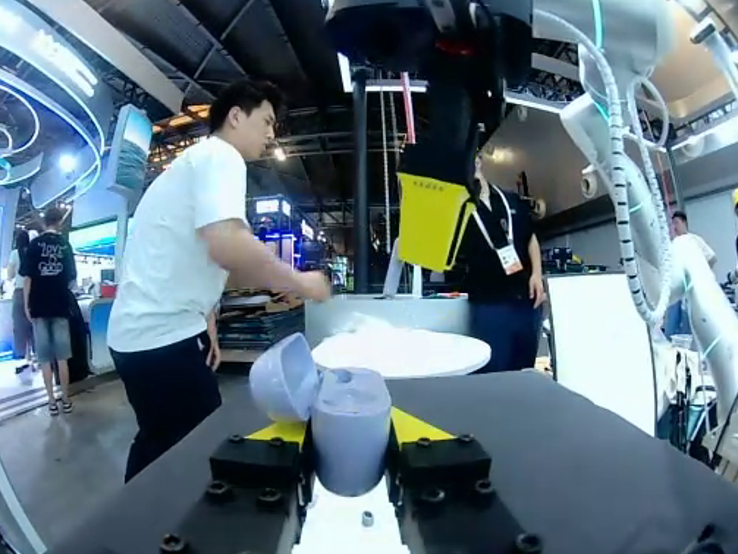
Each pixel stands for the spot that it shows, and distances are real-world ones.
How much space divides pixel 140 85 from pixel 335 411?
3.901 m

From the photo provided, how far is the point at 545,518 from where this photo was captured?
18.0 cm

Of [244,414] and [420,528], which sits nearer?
[420,528]

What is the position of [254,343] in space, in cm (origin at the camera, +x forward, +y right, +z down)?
(277.4, -109.6, 63.6)

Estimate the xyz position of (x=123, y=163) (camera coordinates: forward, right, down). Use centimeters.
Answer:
(227.3, -247.9, -122.6)

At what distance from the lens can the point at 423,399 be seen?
52.9 centimetres

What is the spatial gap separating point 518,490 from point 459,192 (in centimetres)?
30.5

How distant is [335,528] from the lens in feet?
0.634

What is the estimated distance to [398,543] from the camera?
0.175 meters

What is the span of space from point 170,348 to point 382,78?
3.234 m

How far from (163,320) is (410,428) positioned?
665 mm

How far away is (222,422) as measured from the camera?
402mm

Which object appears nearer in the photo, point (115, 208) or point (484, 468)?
point (484, 468)

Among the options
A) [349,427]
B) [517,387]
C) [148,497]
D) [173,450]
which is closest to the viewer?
[349,427]

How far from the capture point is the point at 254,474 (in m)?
0.064

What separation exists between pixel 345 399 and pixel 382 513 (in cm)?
21.3

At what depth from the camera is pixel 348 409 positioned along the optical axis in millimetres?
87

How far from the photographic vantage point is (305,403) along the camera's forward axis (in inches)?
3.68

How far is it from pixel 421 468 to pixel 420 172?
0.095 metres

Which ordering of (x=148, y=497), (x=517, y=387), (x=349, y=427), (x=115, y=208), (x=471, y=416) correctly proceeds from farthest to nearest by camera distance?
1. (x=115, y=208)
2. (x=517, y=387)
3. (x=471, y=416)
4. (x=148, y=497)
5. (x=349, y=427)

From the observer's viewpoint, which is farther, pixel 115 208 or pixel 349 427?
pixel 115 208

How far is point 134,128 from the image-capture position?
91.59 inches

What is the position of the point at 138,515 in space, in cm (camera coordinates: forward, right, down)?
(15.5, -20.7, 21.5)
